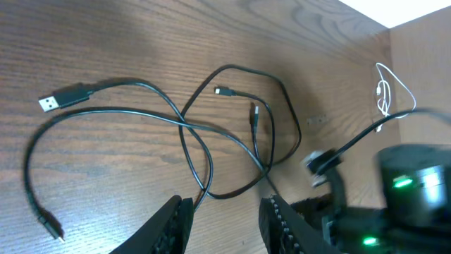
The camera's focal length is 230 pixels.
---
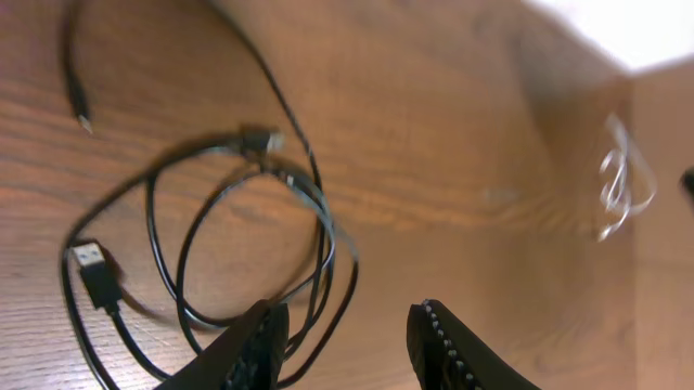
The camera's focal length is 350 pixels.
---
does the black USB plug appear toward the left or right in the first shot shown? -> left
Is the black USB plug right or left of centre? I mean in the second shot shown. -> left
